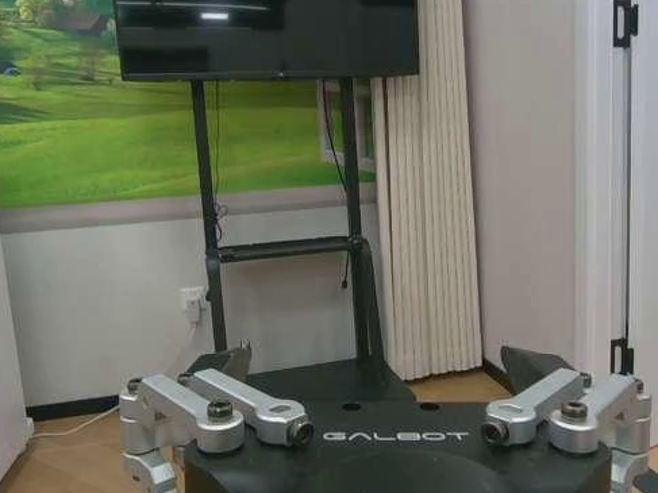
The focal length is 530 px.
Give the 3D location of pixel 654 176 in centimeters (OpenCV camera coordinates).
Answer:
(87.9, -18.9, 137.3)

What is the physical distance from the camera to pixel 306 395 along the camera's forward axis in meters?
1.813

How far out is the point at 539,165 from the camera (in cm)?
159.2

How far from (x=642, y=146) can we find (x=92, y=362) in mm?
1927

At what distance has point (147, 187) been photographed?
1.900m

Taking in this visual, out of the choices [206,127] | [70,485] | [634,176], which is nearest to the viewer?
[634,176]

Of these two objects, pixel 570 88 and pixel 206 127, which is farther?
pixel 206 127

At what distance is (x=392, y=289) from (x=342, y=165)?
1.667 ft

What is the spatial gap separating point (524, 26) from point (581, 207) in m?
0.607

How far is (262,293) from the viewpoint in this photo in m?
2.036

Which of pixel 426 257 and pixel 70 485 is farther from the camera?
pixel 426 257

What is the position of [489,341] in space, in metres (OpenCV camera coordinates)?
(0.622, 0.366, 2.022)

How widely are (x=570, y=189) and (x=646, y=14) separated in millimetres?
488

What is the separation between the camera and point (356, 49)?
1.725 metres

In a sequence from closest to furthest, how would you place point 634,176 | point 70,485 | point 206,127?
point 634,176
point 70,485
point 206,127

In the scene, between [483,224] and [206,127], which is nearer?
[206,127]

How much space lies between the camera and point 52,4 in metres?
1.754

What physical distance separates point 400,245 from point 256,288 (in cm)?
57.1

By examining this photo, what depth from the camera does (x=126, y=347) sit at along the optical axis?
1.975 m

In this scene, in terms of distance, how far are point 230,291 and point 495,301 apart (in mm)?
994

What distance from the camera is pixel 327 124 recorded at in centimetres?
197.8

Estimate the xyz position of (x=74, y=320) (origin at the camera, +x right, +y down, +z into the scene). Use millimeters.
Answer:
(-908, 266, 1927)

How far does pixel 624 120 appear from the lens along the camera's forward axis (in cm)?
135.6
